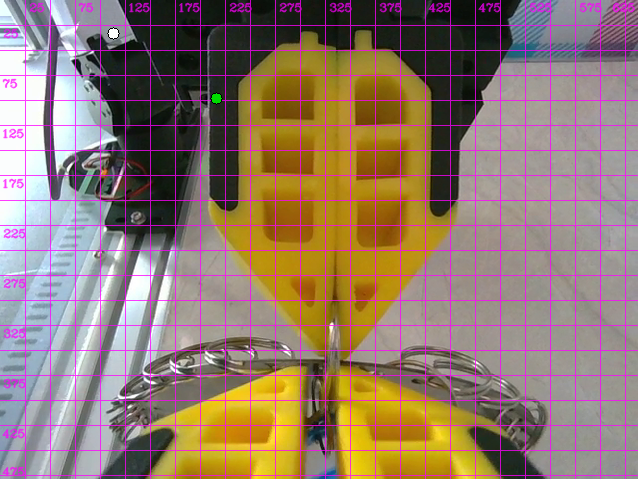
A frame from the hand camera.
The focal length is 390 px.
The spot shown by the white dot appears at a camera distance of 12 inches.
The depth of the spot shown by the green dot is 3 inches.
